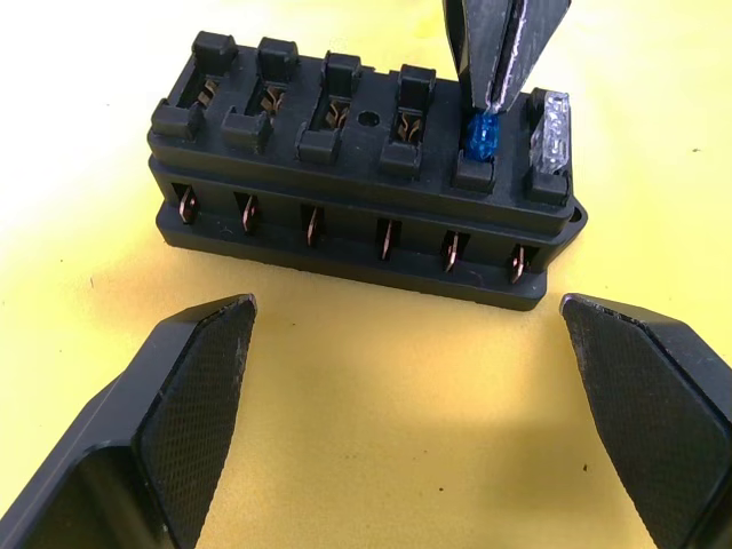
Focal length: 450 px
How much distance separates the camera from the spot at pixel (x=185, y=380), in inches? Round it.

3 in.

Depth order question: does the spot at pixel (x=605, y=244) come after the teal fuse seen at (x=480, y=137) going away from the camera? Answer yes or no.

Yes.

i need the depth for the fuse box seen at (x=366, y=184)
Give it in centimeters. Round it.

9 cm.

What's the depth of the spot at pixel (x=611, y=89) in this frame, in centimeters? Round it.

15 cm.

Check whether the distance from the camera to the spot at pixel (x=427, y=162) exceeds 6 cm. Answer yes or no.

Yes.

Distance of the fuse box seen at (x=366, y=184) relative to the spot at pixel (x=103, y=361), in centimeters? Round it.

7 cm.

